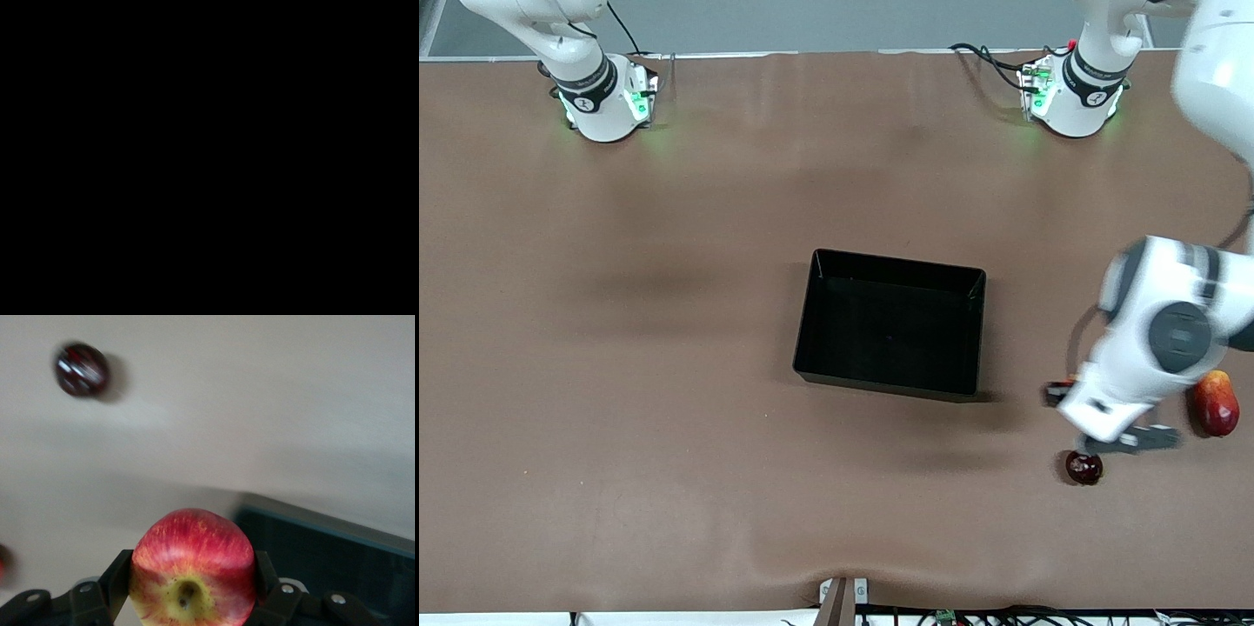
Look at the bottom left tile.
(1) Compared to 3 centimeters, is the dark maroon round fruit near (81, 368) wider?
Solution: Yes
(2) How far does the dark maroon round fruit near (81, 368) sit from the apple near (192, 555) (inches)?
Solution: The dark maroon round fruit near (81, 368) lies at a distance from the apple near (192, 555) of about 9.7 inches.
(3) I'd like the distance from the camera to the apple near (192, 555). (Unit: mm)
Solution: The apple near (192, 555) sits 125 millimeters from the camera.
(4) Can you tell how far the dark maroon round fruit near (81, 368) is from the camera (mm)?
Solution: Relative to the camera, the dark maroon round fruit near (81, 368) sits at a depth of 268 millimeters.
